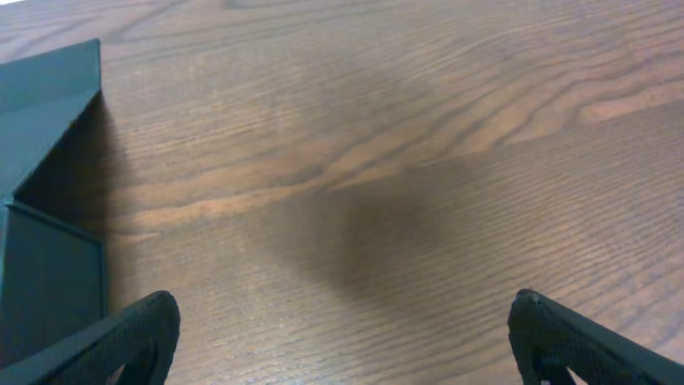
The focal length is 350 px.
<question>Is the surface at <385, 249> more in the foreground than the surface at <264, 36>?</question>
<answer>yes</answer>
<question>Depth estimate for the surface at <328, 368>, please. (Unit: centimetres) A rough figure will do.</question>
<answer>23</answer>
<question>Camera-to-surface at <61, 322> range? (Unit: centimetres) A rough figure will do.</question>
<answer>21</answer>
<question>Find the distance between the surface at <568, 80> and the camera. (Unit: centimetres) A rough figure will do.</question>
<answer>32</answer>
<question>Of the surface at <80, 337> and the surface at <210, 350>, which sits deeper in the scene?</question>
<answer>surface at <210, 350></answer>
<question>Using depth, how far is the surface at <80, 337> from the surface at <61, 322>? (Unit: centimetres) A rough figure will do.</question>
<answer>19</answer>
